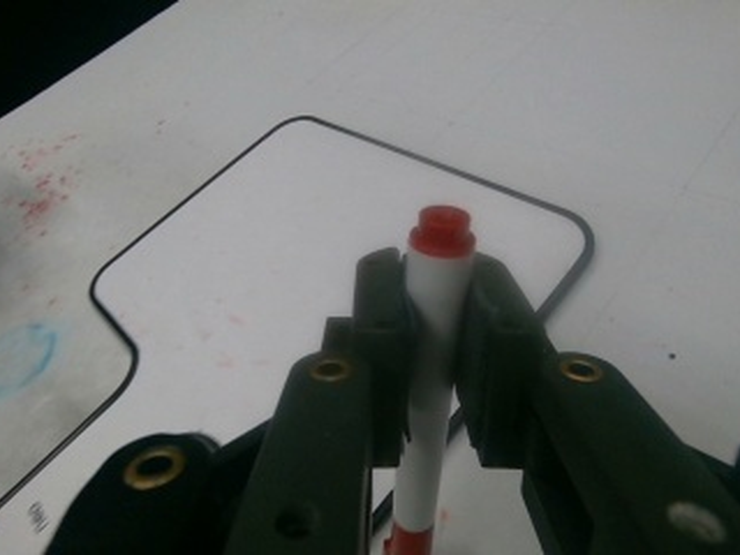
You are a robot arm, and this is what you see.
- quick q: pixel <660, 267> farther from cam than pixel <576, 42>? Answer yes or no.
- no
- How do the marker at <435, 304> and the whiteboard at <278, 267> compare, which is closer to the camera? Tell me briefly.
- Going with the marker.
- Looking at this photo, would you say pixel <657, 176> is nearer to the camera than pixel <350, 364>? Answer yes or no.
- no
